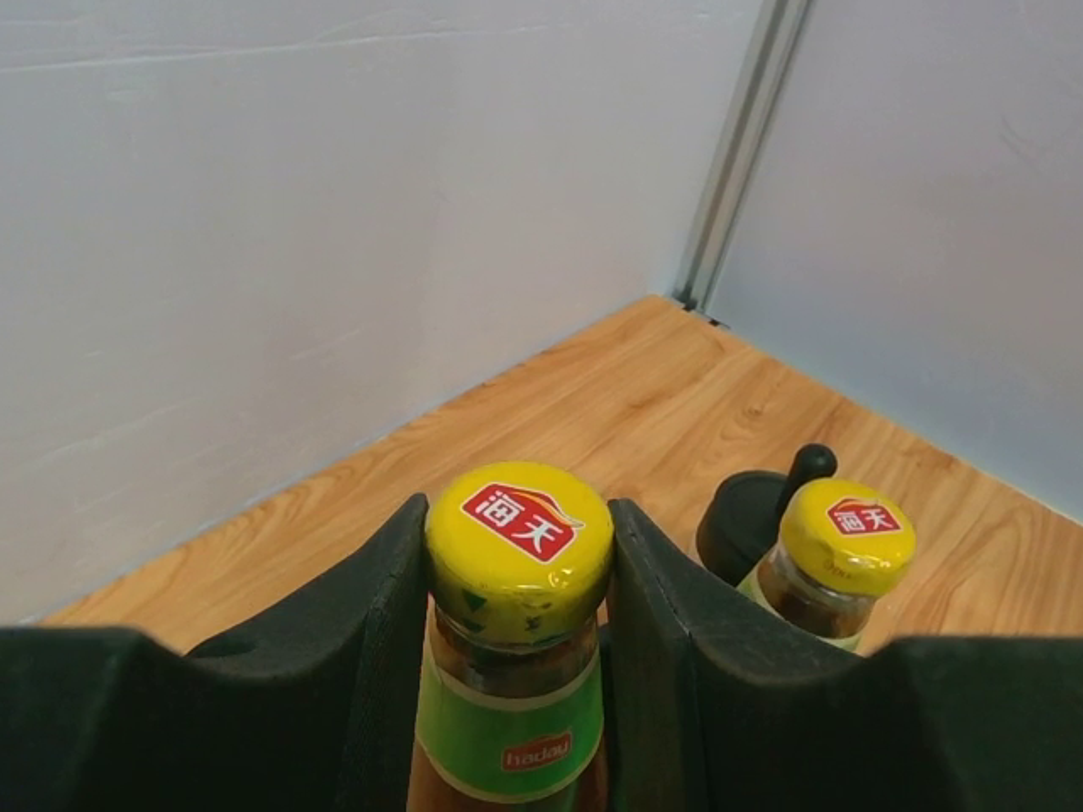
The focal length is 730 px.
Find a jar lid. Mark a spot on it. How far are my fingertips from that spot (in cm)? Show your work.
Where the fingertips would meet: at (534, 504), depth ≈ 14.9 cm
Jar lid: at (516, 523), depth ≈ 12.1 cm
Ahead = object depth - fingertip depth = 12.1 - 14.9 = -2.8 cm
Right of the fingertips ≈ -0.3 cm
Down from the fingertips ≈ 0.0 cm
Distance = √(ahead² + right² + down²) = √((-2.8)² + (-0.3)² + 0.0²) = 2.8 cm
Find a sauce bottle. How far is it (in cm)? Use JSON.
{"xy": [836, 562], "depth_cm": 18.2}
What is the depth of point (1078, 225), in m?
0.513
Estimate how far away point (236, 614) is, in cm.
35.3
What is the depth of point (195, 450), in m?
0.357
